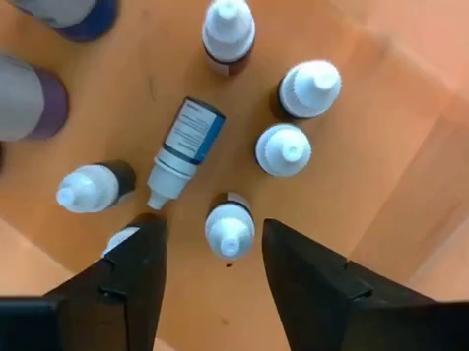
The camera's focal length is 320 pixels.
**Question:** If the wrist camera rolled 180 degrees about its lens axis, on which side of the small white-capped bottle @ (282, 147) would the tiny bottle @ (94, 188) appear, right or left?
**Answer:** right

**Question:** To get the white cap @ (310, 84) sliding toward the tiny bottle @ (94, 188), which side of it do I hit, left or right, camera view?
**Answer:** right

